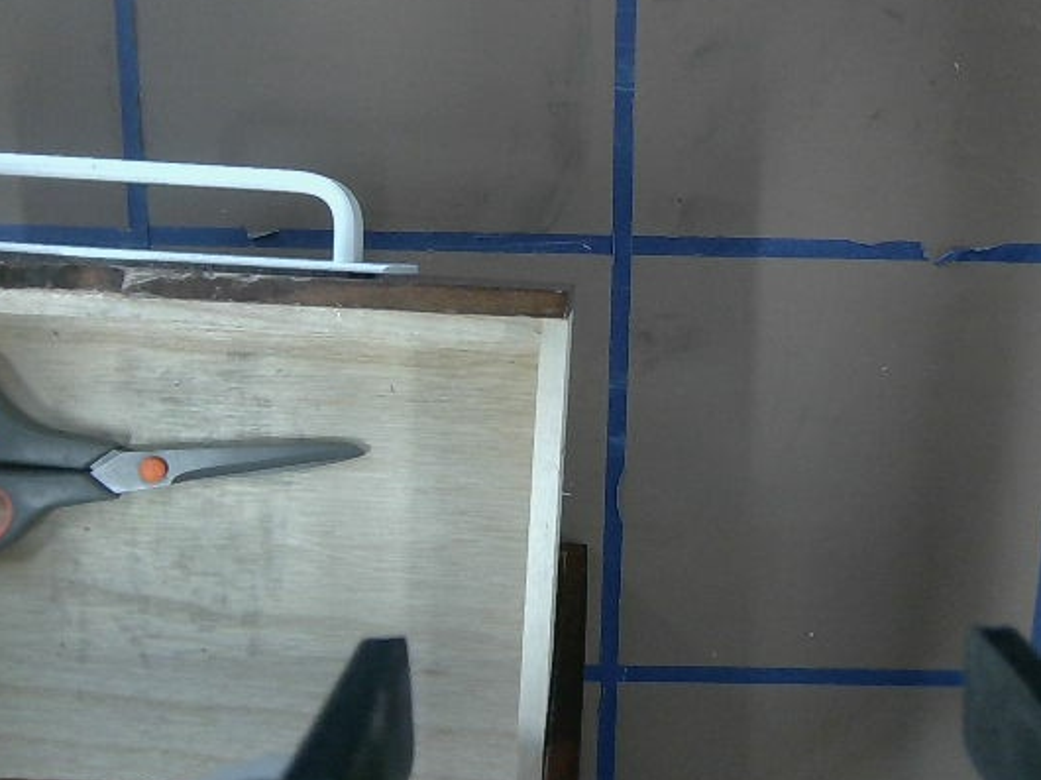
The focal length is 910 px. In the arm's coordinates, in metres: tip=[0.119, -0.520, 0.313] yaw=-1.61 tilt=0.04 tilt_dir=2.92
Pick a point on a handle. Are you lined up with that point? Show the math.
Handle: pixel (16, 498)
Spot straight below the gripper: (641, 348)
Error right in the picture ≈ -0.240 m
Error up in the picture ≈ -0.030 m
Picture right, in the arm's axes = (cos(yaw), sin(yaw)) = (cos(-1.61), sin(-1.61)) = (-0.039, -0.999)
Picture up, in the arm's axes = (-sin(yaw), cos(yaw)) = (0.999, -0.039)
Move = error right * picture right + error up * picture up = -0.240 * (-0.039, -0.999) + (-0.030) * (0.999, -0.039) = (-0.021, 0.241) m
New position = tip + move = (0.119, -0.520) + (-0.021, 0.241) = (0.098, -0.279) m
Length of the move = sqrt((-0.021)^2 + 0.241^2) = 0.242 m
Lined up (within 0.02 m)? 0.242 >= 0.02, so no
